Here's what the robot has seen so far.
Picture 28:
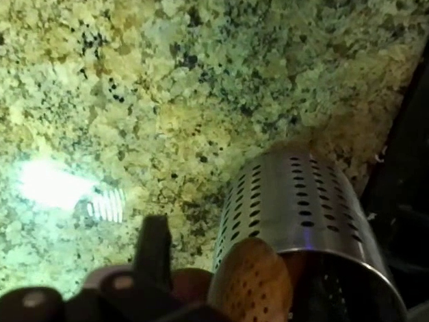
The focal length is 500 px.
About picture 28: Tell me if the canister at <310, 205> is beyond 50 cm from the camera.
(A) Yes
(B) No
(B)
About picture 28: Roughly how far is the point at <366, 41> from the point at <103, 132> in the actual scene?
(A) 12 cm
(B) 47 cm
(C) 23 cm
(C)
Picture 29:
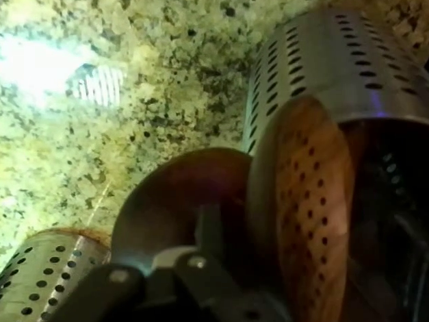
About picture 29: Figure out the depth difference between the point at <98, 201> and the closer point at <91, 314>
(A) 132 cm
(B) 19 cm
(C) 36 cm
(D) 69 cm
(C)
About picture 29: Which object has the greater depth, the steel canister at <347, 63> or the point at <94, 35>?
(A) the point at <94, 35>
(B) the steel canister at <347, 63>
(A)
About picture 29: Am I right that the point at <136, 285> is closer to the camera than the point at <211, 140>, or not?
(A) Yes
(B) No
(A)
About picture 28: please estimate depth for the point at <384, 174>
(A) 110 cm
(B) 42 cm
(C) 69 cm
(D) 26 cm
(B)
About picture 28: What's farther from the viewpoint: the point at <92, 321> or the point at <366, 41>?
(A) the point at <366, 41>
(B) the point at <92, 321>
(A)
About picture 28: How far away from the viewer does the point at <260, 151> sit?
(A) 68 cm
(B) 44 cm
(B)
